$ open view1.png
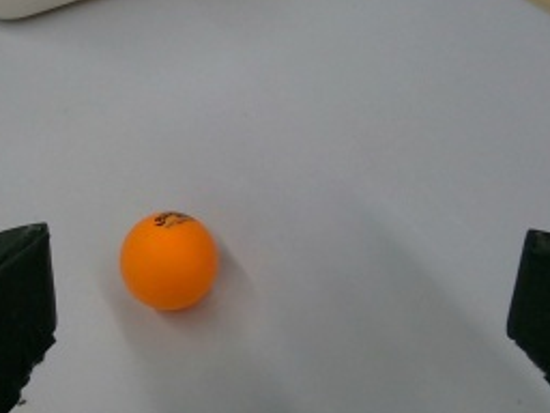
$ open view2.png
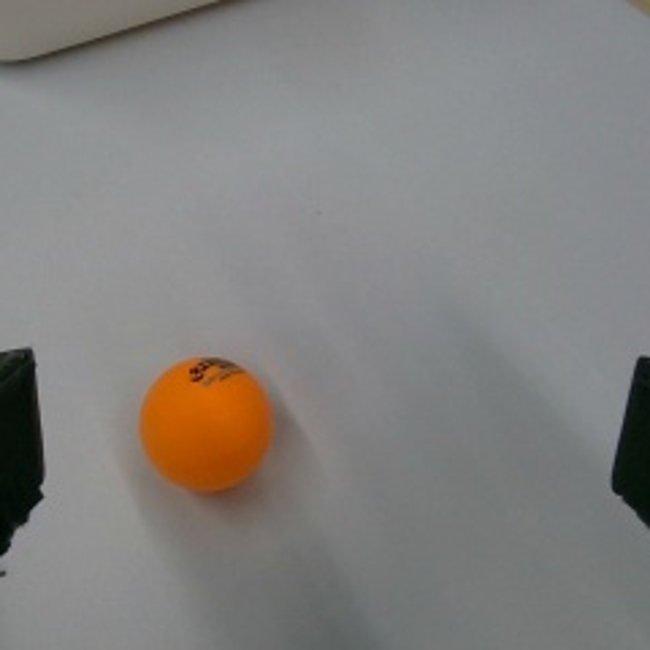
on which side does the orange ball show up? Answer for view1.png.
left
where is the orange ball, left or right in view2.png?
left
